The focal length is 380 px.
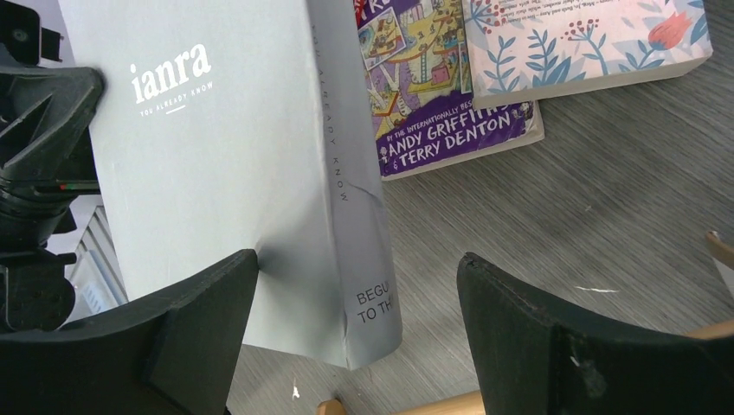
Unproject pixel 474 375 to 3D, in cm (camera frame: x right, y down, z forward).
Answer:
(8.9, 12.9, 29.4)

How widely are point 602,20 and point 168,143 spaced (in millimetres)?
248

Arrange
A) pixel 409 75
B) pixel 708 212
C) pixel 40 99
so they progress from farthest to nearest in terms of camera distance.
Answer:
pixel 409 75 > pixel 708 212 > pixel 40 99

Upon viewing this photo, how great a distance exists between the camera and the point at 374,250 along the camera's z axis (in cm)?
13.4

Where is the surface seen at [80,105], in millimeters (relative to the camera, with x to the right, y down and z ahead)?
(-145, -55, 191)

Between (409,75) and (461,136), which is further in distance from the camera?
(409,75)

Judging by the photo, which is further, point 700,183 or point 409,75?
point 409,75

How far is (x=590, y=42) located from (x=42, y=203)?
14.55 inches

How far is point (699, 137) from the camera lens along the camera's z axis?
8.96 inches

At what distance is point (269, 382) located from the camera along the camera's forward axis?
400 mm

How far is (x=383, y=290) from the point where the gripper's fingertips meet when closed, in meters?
0.020

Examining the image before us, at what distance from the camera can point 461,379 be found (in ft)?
0.982

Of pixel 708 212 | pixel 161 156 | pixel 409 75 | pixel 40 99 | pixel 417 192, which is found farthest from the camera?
pixel 417 192

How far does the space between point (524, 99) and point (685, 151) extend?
103mm

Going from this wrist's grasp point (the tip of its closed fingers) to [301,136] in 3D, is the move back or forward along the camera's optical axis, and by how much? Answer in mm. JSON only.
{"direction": "back", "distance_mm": 21}

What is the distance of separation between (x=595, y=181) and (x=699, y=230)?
0.064 m

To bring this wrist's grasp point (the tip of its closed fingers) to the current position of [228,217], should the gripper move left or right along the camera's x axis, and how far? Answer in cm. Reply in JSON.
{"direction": "left", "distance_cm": 5.2}

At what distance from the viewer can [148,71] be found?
16.8cm

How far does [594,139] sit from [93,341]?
0.949 ft

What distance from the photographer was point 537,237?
0.272 m

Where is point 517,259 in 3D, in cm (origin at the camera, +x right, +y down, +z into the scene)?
(11.6, 3.6, 27.9)

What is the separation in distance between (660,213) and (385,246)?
20.8 centimetres

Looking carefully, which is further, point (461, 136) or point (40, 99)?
point (461, 136)

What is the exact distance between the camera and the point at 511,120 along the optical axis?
0.254 meters

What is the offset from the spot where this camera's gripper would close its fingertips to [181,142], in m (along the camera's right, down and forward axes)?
(-0.076, -0.049, 0.014)

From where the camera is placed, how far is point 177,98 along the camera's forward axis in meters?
0.160

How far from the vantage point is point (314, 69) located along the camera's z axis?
12.3 cm
